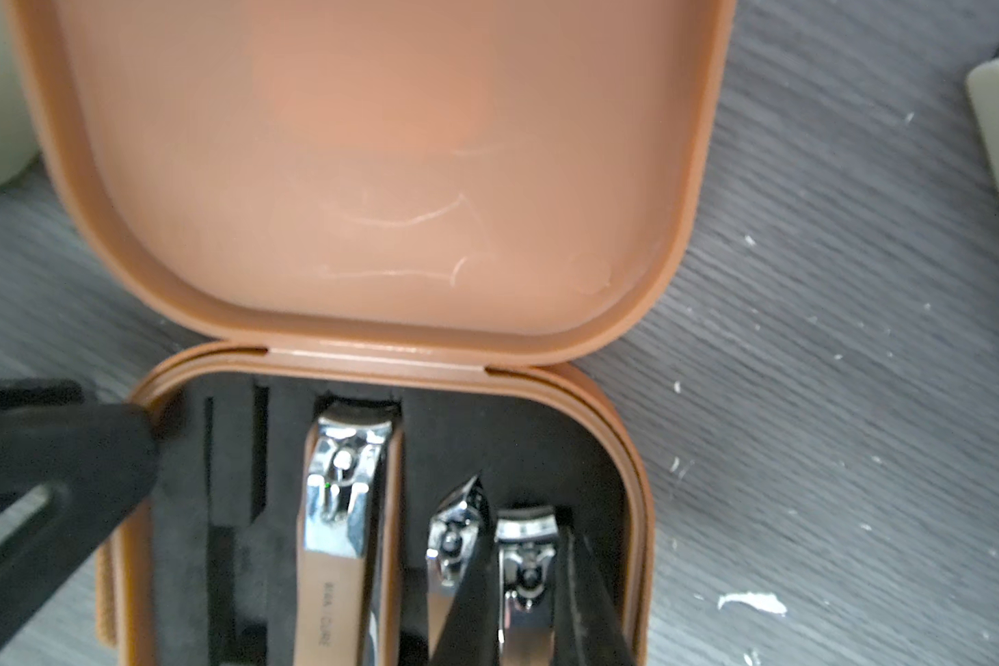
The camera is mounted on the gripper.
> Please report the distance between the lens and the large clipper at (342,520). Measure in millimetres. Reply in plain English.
The distance from the camera to the large clipper at (342,520) is 86 millimeters.
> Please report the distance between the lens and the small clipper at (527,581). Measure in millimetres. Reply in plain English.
The distance from the camera to the small clipper at (527,581) is 85 millimeters.
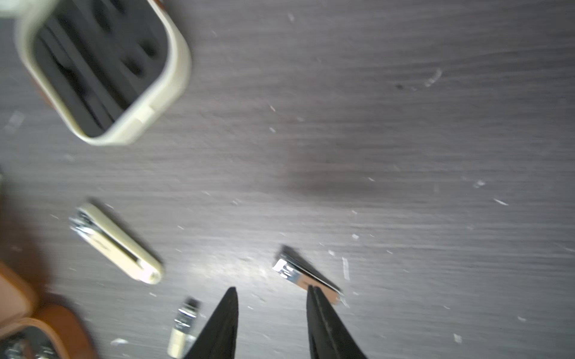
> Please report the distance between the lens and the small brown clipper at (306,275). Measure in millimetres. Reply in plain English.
The distance from the camera to the small brown clipper at (306,275) is 161 millimeters.
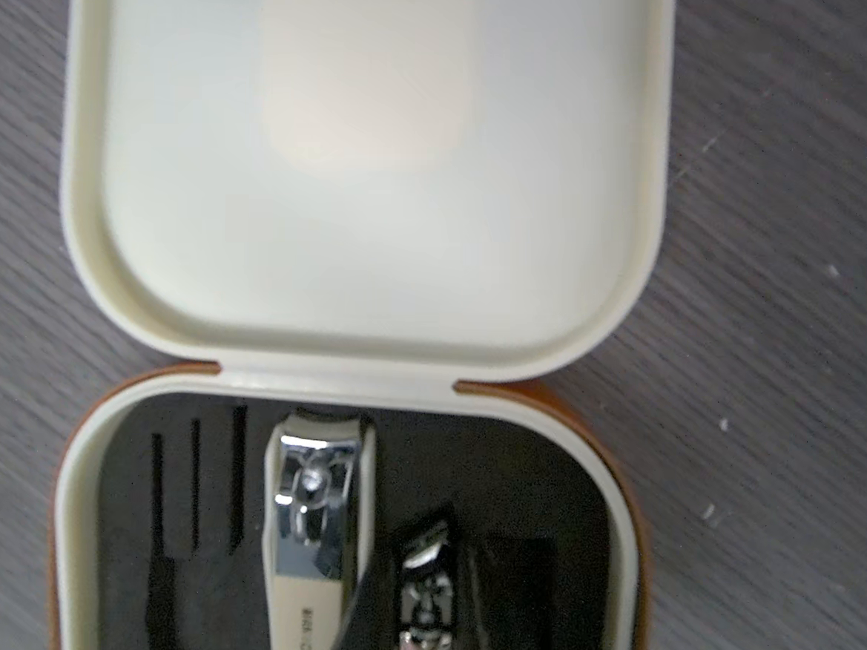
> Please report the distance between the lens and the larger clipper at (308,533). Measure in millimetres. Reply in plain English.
The distance from the camera to the larger clipper at (308,533) is 91 millimeters.
